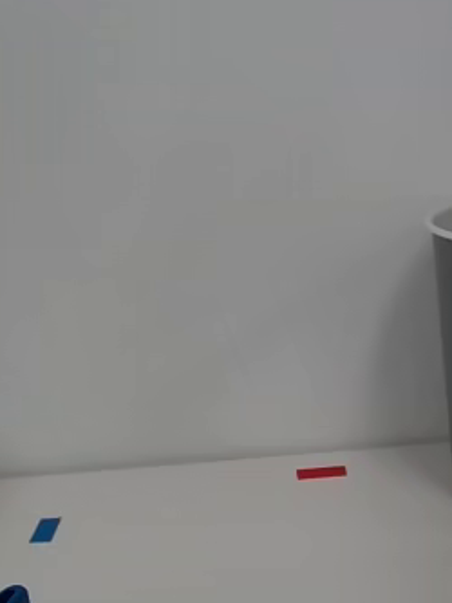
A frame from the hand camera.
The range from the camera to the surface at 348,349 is 64.0 cm.
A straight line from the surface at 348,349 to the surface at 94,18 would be 33.2 cm long.
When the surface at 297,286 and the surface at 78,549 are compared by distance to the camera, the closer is the surface at 78,549.
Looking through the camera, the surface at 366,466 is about 62.8 cm away.
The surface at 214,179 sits 60.2 cm from the camera.
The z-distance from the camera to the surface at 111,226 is 61.1 cm.
